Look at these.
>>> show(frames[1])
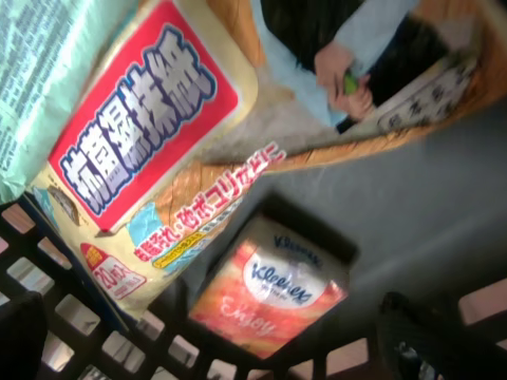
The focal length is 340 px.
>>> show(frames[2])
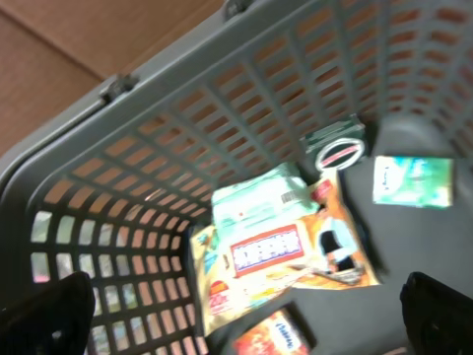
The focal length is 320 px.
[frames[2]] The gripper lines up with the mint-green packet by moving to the right.
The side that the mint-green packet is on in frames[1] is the left.
